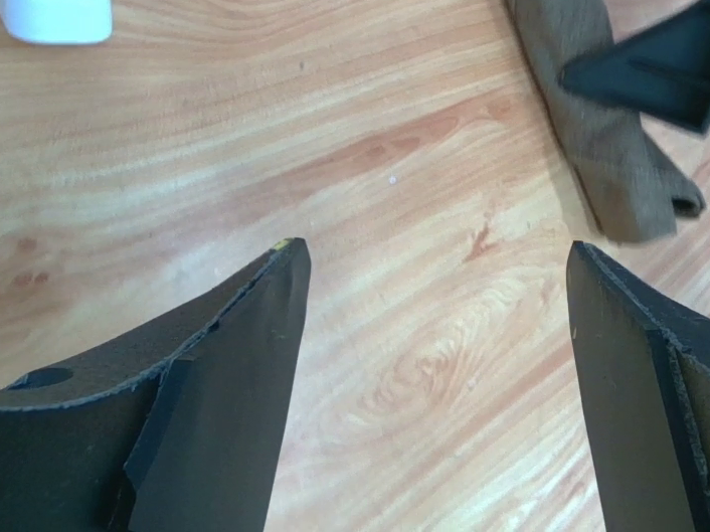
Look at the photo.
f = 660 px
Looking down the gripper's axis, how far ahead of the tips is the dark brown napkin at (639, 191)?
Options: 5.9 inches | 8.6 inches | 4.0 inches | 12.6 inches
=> 5.9 inches
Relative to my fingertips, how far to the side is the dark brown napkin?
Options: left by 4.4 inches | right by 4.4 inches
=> right by 4.4 inches
